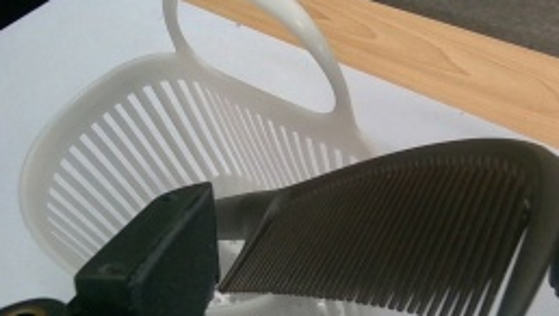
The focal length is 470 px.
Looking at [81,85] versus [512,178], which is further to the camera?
[81,85]

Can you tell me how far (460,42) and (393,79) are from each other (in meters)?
0.06

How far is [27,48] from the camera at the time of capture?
0.44m

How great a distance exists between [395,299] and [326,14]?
0.36 meters

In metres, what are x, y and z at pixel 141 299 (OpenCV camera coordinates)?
(-0.019, 0.020, 0.067)

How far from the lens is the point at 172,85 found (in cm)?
22.7

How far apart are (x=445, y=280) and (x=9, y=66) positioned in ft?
1.42

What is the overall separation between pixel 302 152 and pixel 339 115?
3.7cm

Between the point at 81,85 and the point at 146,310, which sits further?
the point at 81,85

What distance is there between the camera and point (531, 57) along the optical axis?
0.33 m

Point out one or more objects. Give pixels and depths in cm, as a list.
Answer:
- basket (131,148): 23.6 cm
- dark comb (404,226): 9.3 cm

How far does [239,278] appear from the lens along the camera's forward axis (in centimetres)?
14.0

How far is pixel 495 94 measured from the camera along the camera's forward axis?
0.31 metres

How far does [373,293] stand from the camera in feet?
0.32

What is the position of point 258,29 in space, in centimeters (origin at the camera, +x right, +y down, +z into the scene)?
(-1.6, -10.9, 41.4)

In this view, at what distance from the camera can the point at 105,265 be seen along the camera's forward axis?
70mm

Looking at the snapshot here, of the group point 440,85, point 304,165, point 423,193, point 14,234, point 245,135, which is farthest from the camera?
point 440,85

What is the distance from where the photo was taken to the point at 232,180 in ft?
0.88
